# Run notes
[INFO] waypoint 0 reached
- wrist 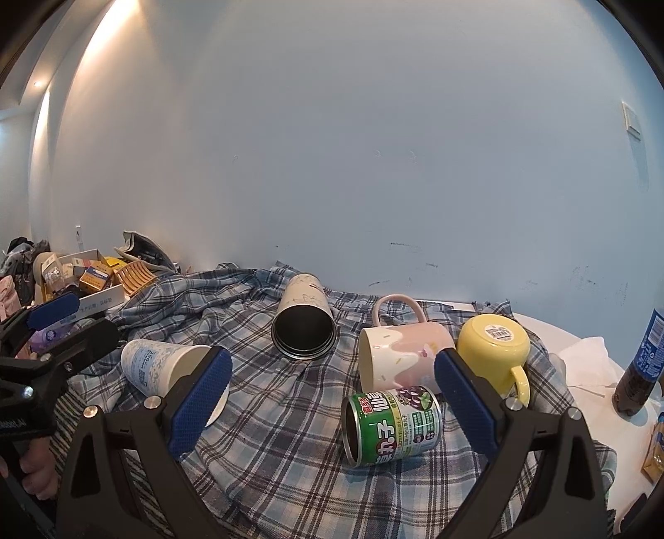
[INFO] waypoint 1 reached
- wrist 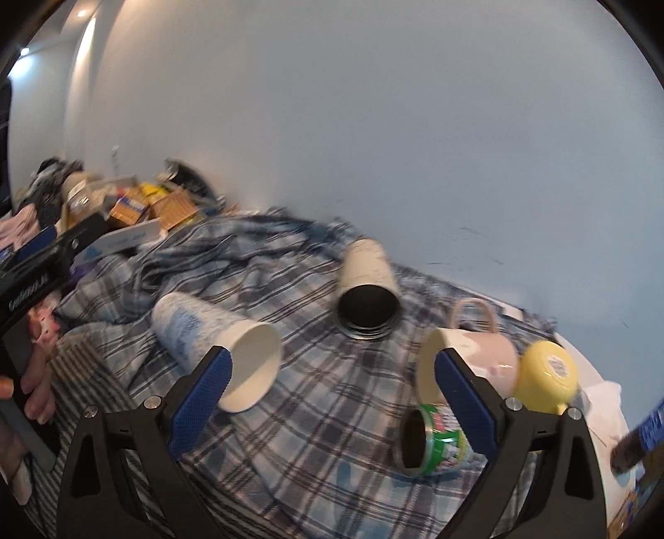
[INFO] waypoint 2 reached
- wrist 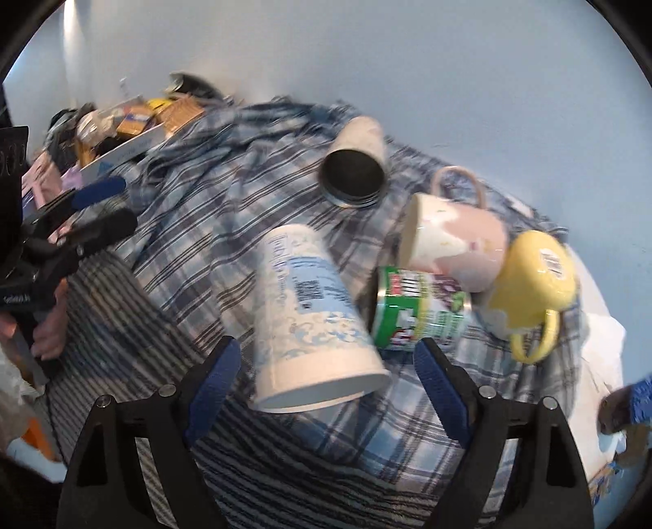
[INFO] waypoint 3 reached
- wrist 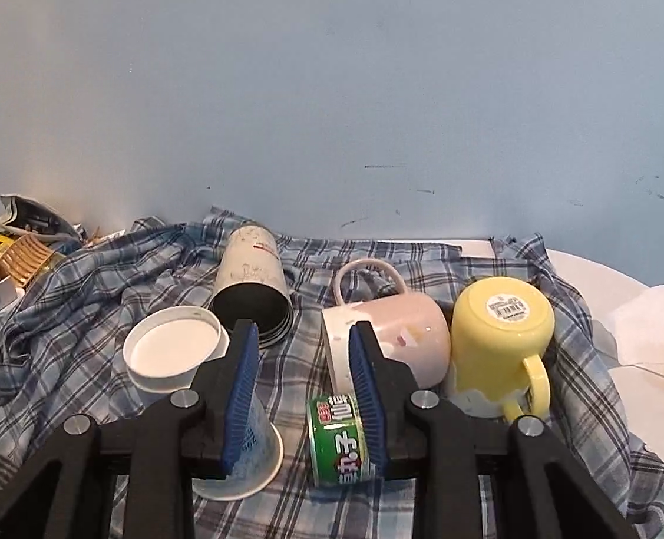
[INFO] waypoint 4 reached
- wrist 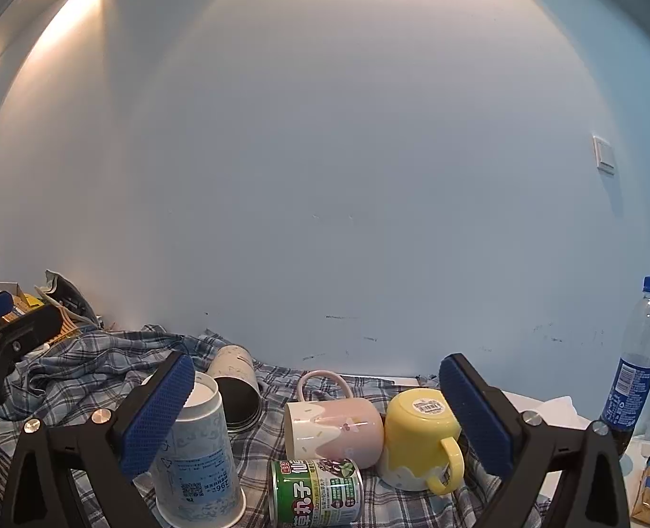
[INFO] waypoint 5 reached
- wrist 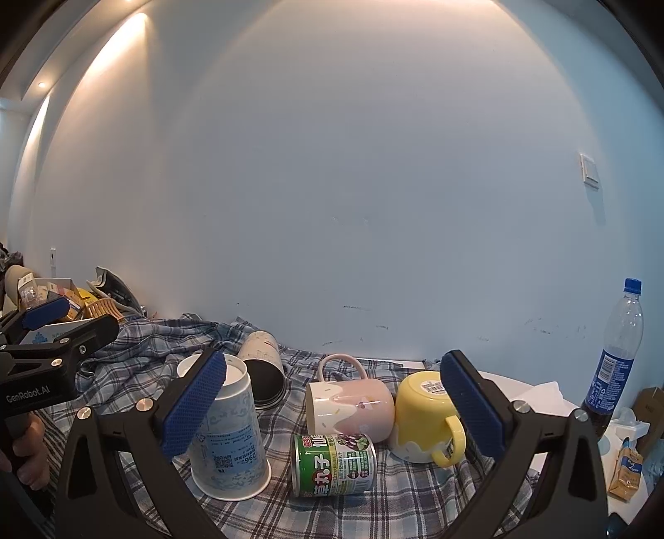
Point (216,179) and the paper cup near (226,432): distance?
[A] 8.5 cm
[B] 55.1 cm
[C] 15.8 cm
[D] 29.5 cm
[B] 55.1 cm

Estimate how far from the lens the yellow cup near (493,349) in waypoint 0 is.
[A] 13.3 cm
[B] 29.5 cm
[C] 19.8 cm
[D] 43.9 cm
[C] 19.8 cm

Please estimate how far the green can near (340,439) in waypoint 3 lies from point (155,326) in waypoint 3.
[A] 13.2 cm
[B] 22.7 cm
[A] 13.2 cm

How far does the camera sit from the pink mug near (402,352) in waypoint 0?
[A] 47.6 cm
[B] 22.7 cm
[B] 22.7 cm

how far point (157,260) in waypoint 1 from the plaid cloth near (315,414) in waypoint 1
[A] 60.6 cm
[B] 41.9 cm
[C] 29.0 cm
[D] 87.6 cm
[C] 29.0 cm

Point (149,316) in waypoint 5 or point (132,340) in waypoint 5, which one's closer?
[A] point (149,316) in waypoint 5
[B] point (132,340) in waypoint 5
[B] point (132,340) in waypoint 5

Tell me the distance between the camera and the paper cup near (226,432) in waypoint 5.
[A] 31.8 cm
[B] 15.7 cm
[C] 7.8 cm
[B] 15.7 cm

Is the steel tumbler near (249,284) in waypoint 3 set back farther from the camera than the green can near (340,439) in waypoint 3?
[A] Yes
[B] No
[A] Yes

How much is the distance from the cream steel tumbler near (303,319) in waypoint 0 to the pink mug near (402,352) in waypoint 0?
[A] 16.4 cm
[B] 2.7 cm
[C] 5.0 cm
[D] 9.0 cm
[A] 16.4 cm

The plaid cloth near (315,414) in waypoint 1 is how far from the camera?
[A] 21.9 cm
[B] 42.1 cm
[A] 21.9 cm

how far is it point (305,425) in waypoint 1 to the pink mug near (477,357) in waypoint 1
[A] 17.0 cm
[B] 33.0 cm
[A] 17.0 cm

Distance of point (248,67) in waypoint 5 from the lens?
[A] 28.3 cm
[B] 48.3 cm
[B] 48.3 cm

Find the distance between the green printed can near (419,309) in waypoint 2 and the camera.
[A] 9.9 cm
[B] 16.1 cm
[B] 16.1 cm

